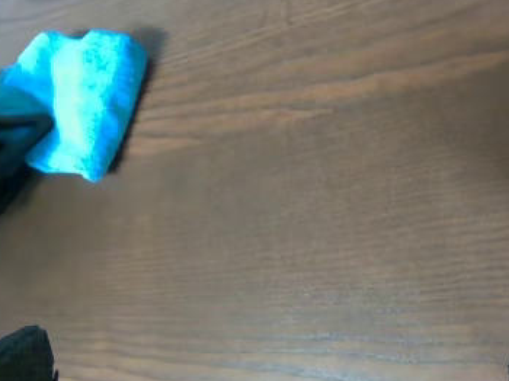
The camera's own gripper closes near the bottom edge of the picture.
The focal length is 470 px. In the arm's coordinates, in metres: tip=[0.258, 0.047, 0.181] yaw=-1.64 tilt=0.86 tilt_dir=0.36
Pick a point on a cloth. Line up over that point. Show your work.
Cloth: at (71, 80)
Going straight down, the gripper lands at: (429, 361)
Error right in the image ~ -0.267 m
Error up in the image ~ 0.222 m
Image right, in the arm's axes = (cos(yaw), sin(yaw)) = (cos(-1.64), sin(-1.64)) = (-0.069, -0.998)
Image up, in the arm's axes = (-sin(yaw), cos(yaw)) = (0.998, -0.069)
Move = error right * image right + error up * image up = -0.267 * (-0.069, -0.998) + 0.222 * (0.998, -0.069) = (0.240, 0.251) m
Goal = tip + move = (0.258, 0.047) + (0.240, 0.251) = (0.498, 0.298) m
Distance to move = sqrt(0.240**2 + 0.251**2) = 0.347 m
Lined up before moving (within 0.02 m)? 0.347 >= 0.02, so no
